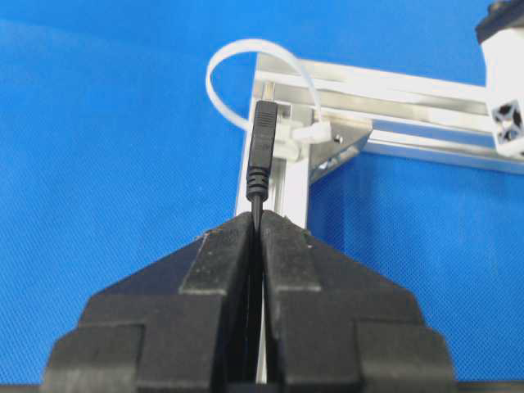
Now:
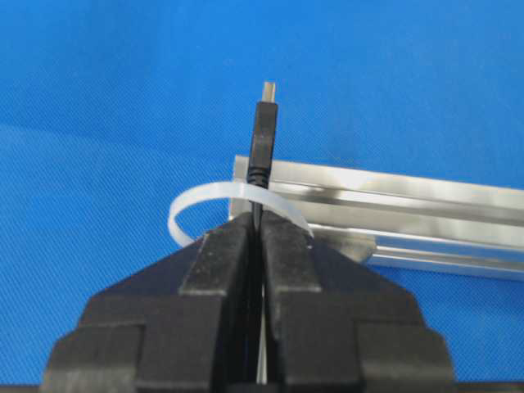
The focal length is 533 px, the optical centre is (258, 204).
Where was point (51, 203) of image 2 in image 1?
[94, 97]
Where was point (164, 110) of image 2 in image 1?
[186, 27]
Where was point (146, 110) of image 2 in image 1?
[171, 27]
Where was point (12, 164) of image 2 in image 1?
[59, 67]
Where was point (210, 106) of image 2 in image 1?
[224, 24]
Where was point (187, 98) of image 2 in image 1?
[205, 17]
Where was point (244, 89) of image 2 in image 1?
[254, 11]
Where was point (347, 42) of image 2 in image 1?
out of view
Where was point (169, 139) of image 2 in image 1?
[190, 49]
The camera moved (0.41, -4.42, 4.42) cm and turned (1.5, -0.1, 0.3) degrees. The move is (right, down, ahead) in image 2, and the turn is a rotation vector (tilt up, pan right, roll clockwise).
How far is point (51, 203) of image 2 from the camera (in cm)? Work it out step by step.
Same point in image 1: (94, 97)
Lens distortion: small
Without the rotation = (94, 97) rotated by (-1.5, 0.1, -0.3) degrees = (95, 112)
Shift in y = 112 − 203 = -91 px
Pixels from centre = 112 − 204 = -92 px
Depth = (focal length × move down − pixels from centre × move ahead) ÷ shift = (533 × (-4.42) − (-92) × 4.42) ÷ (-91) = (-2355.86 − (-406.64)) ÷ (-91) = -1949.22 ÷ (-91) = 21.4 cm
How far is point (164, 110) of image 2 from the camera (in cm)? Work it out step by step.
Same point in image 1: (186, 27)
Lens distortion: small
Without the rotation = (186, 27) rotated by (-1.5, 0.1, -0.3) degrees = (187, 43)
Shift in y = 43 − 110 = -67 px
Pixels from centre = 43 − 204 = -161 px
Depth = (focal length × move down − pixels from centre × move ahead) ÷ shift = (533 × (-4.42) − (-161) × 4.42) ÷ (-67) = (-2355.86 − (-711.62)) ÷ (-67) = -1644.24 ÷ (-67) = 24.5 cm
